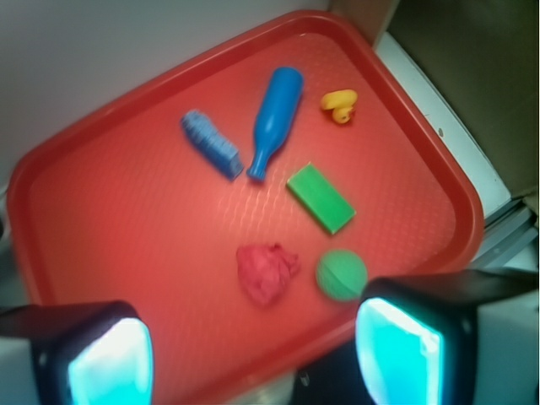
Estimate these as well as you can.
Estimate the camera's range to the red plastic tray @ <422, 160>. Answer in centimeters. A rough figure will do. 27 cm from the camera.
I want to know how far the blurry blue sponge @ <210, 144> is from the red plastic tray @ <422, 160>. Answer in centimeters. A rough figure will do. Estimated: 21 cm.
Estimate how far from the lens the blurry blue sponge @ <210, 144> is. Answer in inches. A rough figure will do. 11 in, roughly.
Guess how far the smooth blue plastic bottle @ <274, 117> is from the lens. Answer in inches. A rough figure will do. Close to 10 in.
